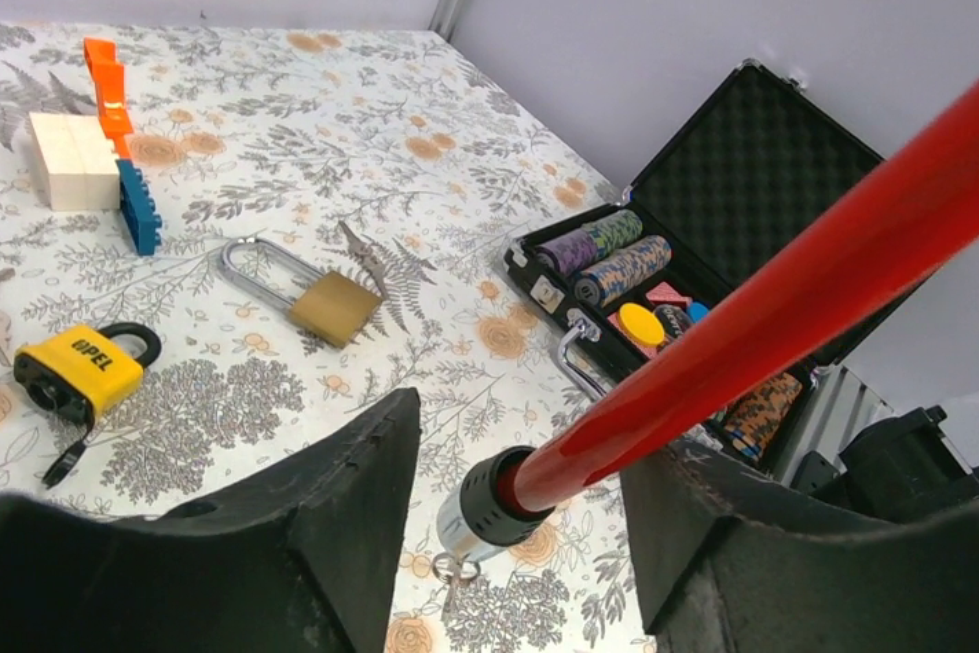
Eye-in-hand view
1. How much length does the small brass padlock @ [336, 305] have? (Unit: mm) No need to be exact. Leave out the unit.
119
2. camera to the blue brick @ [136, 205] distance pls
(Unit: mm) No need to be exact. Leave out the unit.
384
